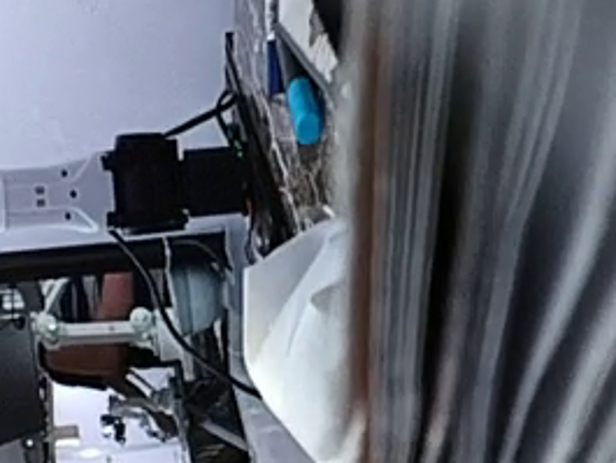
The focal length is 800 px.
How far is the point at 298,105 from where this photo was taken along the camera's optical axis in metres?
0.475

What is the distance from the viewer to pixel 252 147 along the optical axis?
0.712m

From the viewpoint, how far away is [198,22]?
85.6 cm

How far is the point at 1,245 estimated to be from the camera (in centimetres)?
98.0

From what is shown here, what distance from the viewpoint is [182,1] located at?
83.5 centimetres

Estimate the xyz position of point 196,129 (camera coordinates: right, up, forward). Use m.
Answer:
(-0.131, 0.118, 0.921)

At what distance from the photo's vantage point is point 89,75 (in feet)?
2.826

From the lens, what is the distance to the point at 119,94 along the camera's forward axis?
0.886 metres

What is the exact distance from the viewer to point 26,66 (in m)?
0.833

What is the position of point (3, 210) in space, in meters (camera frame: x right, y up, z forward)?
(-0.236, 0.012, 0.589)

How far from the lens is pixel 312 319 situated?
0.903 ft

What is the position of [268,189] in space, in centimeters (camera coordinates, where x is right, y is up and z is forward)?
(-3.3, 3.5, 66.2)
